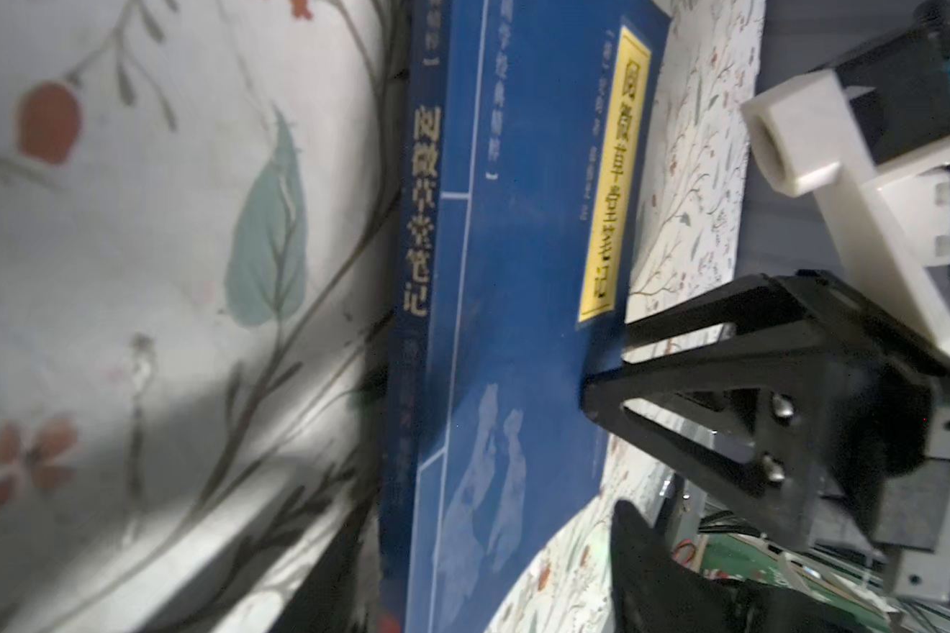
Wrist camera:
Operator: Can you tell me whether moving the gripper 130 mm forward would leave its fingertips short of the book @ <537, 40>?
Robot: no
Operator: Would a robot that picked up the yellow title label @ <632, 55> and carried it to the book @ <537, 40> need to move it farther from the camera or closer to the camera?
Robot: closer
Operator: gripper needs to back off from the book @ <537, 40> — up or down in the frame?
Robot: down
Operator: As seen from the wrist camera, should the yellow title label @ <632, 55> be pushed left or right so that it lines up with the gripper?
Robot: left
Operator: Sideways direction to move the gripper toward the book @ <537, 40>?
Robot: right
